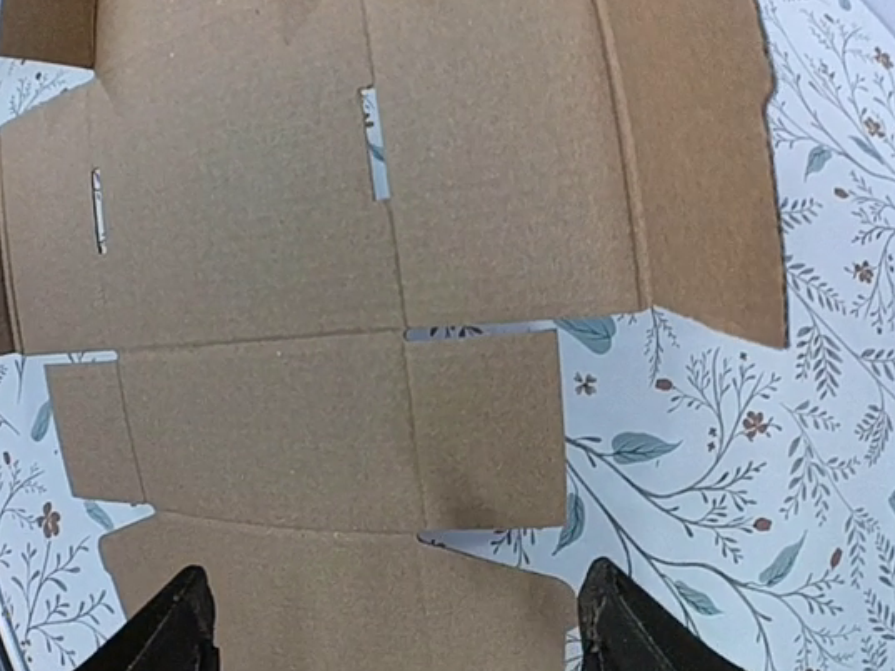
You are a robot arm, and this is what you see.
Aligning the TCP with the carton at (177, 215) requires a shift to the left.
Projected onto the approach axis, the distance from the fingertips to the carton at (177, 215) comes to 10cm.
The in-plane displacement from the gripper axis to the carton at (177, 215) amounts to 7cm left and 4cm up.
